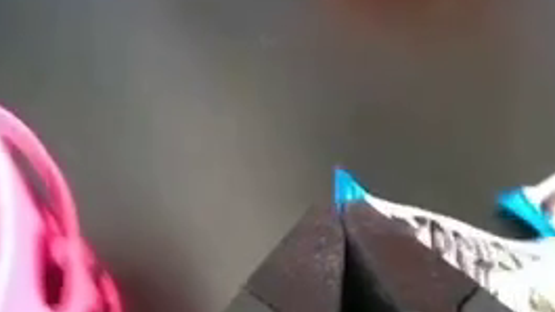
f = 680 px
Q: Camera distance of the spot at column 256, row 122? In centimeters, please.
A: The depth is 32.1 cm.
Q: Does the spot at column 273, row 269 lie beyond 3.4 cm of the camera?
A: yes
Q: In this image, is the spot at column 99, row 53 over 17 cm away from the camera?
A: yes
